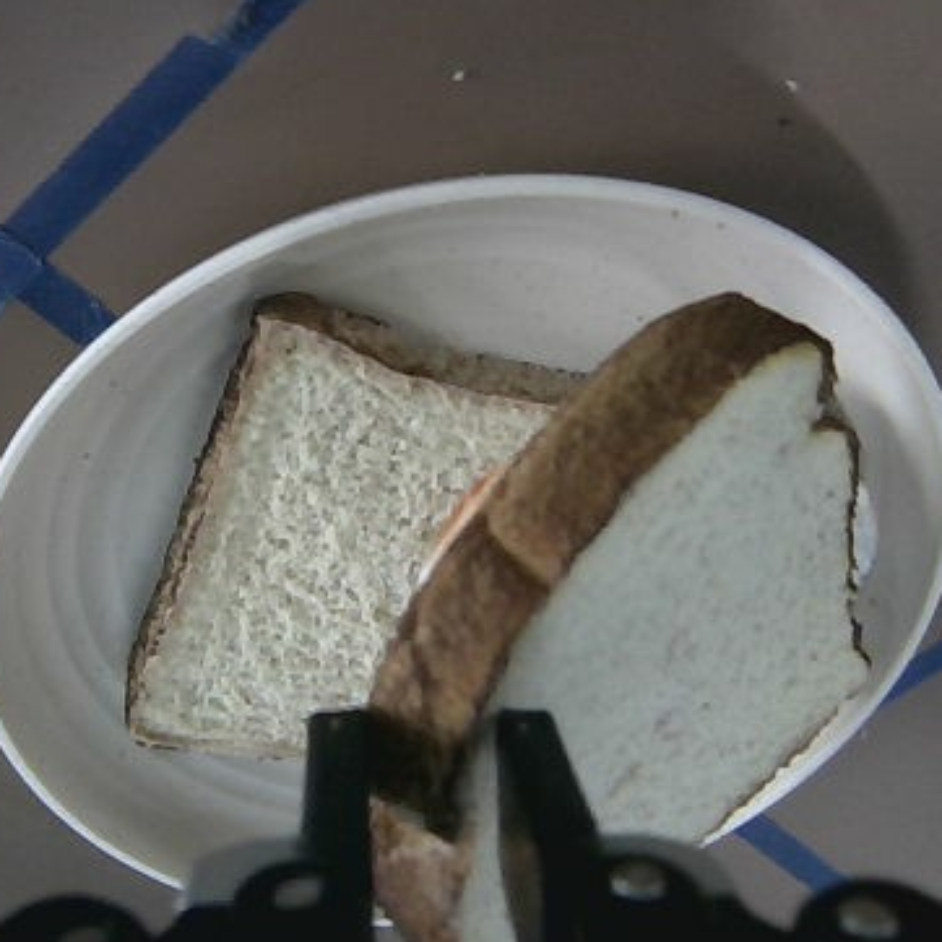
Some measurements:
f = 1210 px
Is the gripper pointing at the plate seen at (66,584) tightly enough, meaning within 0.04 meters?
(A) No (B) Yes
A
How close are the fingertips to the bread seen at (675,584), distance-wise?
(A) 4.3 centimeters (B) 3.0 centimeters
A
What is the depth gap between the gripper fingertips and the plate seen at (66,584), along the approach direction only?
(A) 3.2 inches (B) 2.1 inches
A
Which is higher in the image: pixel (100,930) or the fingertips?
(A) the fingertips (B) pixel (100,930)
A
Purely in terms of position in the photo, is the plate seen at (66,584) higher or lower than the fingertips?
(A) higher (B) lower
A
